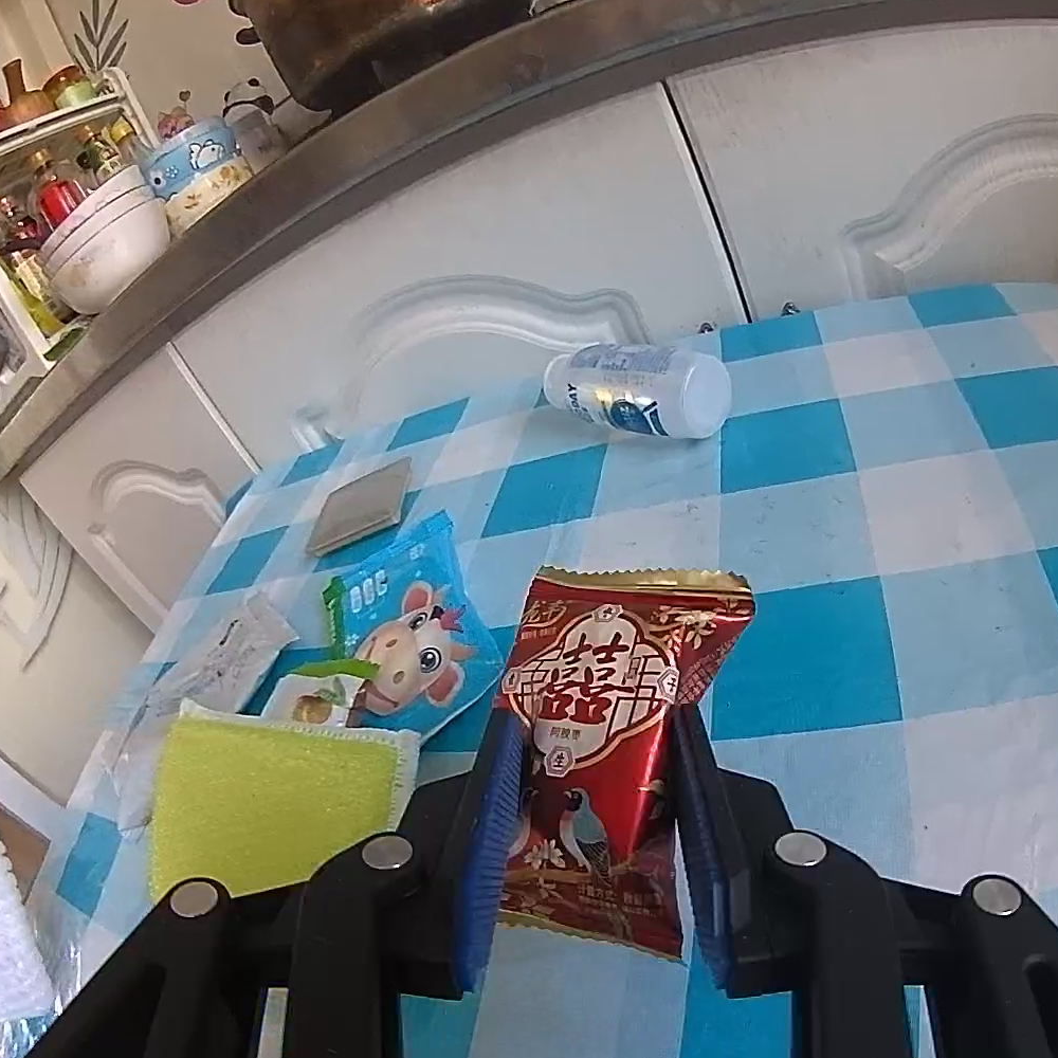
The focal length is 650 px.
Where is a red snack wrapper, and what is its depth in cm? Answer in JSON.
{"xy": [607, 649], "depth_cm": 12.1}
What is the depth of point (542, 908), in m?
0.104
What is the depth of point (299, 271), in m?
0.373
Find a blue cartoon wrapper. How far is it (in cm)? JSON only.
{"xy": [401, 615], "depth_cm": 25.6}
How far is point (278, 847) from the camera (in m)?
0.169
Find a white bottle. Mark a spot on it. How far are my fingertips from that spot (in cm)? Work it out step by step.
Where the fingertips would meet: at (609, 742), depth ≈ 12.9 cm
White bottle: at (660, 390), depth ≈ 27.2 cm
Ahead = object depth − fingertip depth = 27.2 − 12.9 = 14.3 cm
Right of the fingertips ≈ 2.3 cm
Down from the fingertips ≈ -11.0 cm
Distance = √(ahead² + right² + down²) = √(14.3² + 2.3² + (-11.0)²) = 18.2 cm
